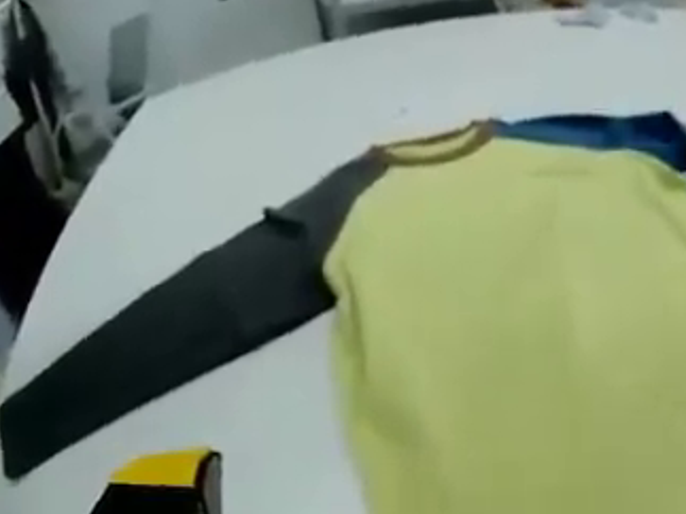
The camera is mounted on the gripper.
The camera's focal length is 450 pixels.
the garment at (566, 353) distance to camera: 22.8 cm
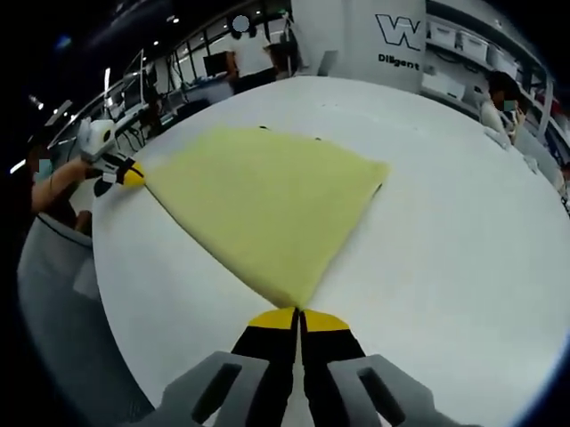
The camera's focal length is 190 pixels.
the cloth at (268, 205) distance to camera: 19.1 cm
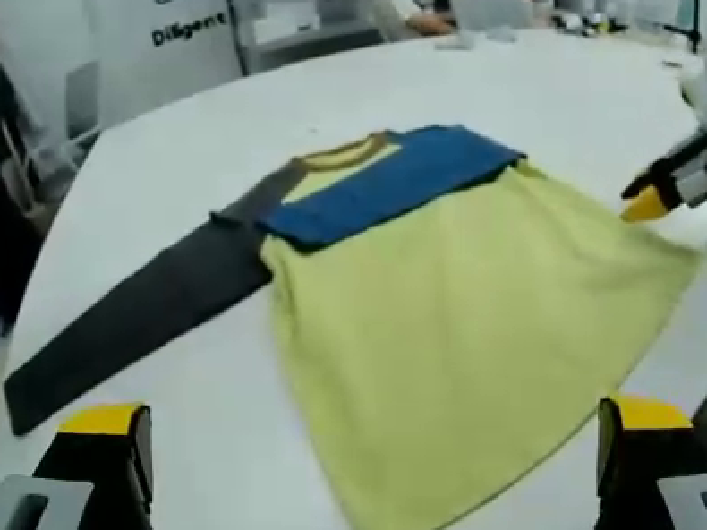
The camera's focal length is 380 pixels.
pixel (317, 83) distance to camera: 80.8 cm
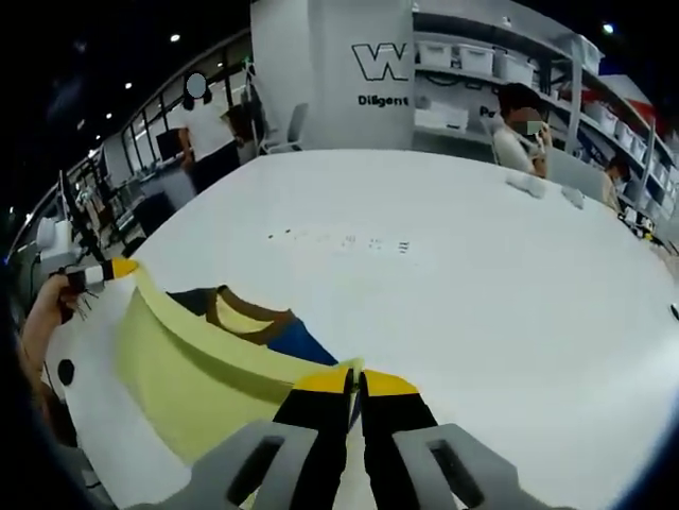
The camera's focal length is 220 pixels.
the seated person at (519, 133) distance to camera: 73.7 cm
